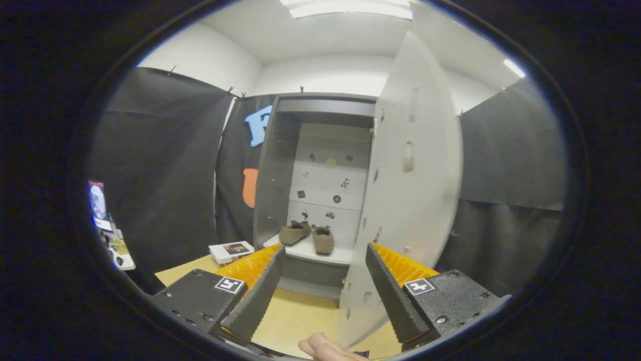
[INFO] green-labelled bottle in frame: Nope.
[INFO] grey shoe cabinet pixel: (280, 165)
[INFO] depth at the spot at (305, 254): 51 cm.
